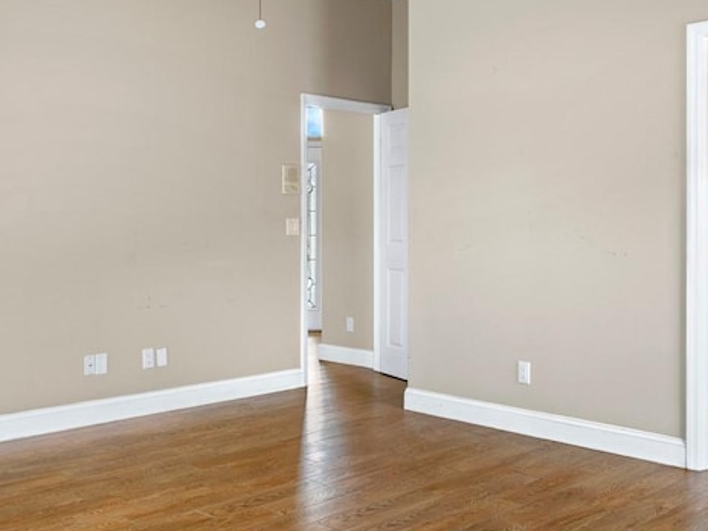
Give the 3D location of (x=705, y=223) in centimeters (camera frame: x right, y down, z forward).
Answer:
(166, -20, 383)

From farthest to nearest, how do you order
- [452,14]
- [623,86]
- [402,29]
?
[402,29]
[452,14]
[623,86]

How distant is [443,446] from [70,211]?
2485mm

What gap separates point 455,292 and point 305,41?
7.35ft

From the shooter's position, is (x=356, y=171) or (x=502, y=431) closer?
(x=502, y=431)

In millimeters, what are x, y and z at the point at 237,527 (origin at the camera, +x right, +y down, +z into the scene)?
(-452, 1011, 3176)

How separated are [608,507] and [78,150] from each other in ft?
11.2

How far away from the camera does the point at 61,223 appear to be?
4652mm

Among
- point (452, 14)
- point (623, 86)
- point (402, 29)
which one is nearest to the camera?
point (623, 86)

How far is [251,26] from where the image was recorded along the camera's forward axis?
556 centimetres

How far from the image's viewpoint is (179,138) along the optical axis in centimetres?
520

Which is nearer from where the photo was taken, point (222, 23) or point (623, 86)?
point (623, 86)

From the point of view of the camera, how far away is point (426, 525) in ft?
10.5

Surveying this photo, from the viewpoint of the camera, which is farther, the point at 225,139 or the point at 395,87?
the point at 395,87

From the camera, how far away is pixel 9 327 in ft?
14.6

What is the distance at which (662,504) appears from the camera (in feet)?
11.2

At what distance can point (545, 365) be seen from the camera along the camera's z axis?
176 inches

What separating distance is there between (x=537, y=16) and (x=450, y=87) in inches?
27.2

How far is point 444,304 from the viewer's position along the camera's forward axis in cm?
497

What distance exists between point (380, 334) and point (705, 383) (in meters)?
2.99

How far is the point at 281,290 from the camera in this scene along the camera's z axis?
5.81 meters

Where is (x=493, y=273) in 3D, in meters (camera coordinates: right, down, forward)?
(0.81, 0.05, 4.71)

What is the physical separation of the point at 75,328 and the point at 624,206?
3.12 m
